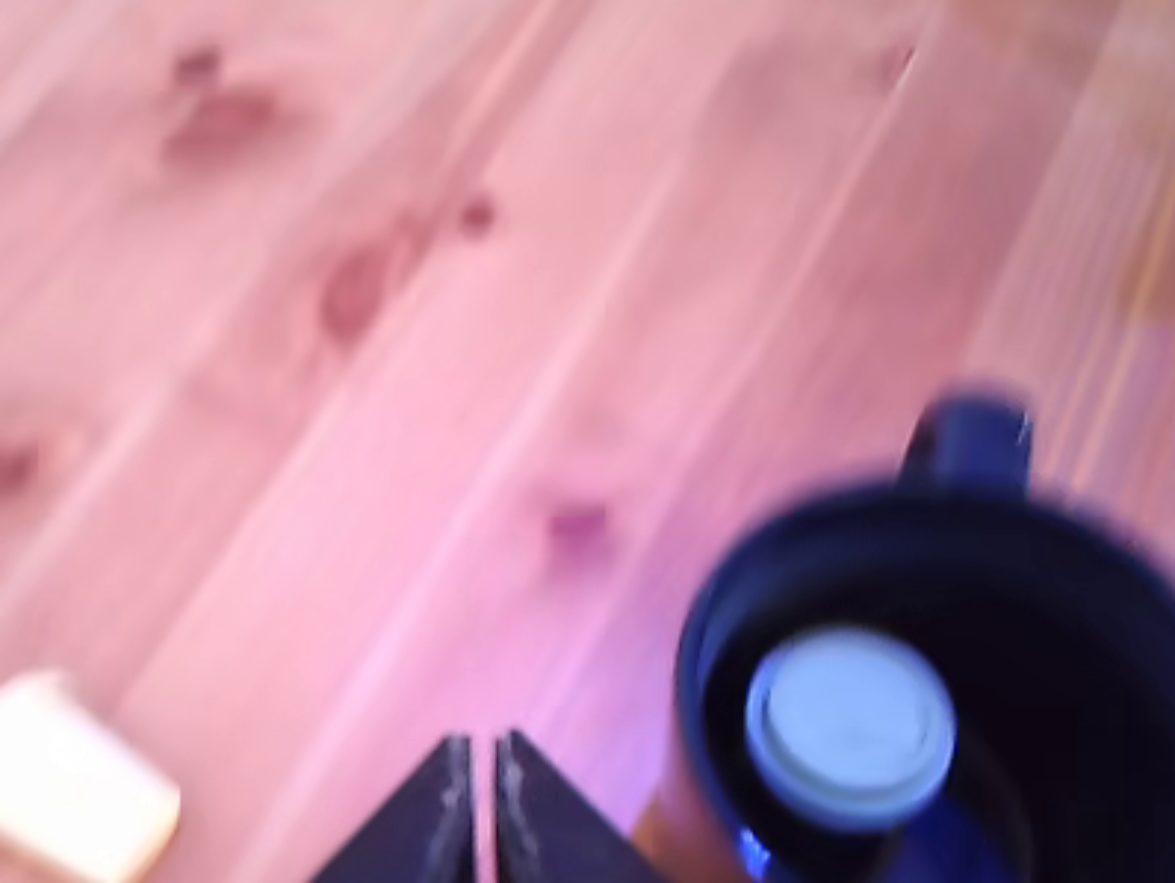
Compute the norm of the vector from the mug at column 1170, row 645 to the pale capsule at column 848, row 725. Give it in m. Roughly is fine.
Roughly 0.05 m in a straight line.
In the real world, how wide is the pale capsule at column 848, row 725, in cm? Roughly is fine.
That'd be about 4 cm.
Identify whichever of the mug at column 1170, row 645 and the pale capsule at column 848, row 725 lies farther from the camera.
I think the pale capsule.
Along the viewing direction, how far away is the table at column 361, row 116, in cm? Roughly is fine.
Roughly 39 cm.
